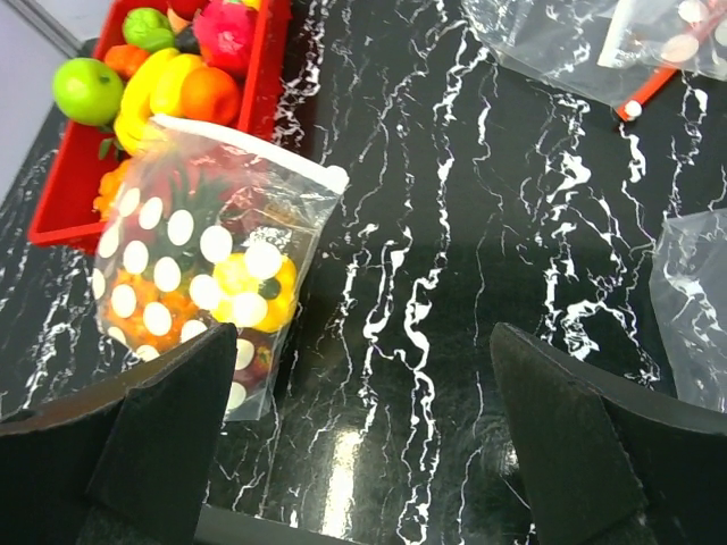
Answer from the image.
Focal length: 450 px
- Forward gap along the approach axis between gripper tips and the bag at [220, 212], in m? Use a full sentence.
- Along the gripper's pointing direction, the bag at [220, 212] lies ahead of the fingertips by 0.190 m.
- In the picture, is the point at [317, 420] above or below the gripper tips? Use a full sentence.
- In the picture, the point at [317, 420] is below the gripper tips.
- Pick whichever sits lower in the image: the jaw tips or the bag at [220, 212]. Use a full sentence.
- The jaw tips are lower in the image.
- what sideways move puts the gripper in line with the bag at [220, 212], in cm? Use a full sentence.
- The off-center distance of the bag at [220, 212] from the gripper centerline is 11.6 cm left.
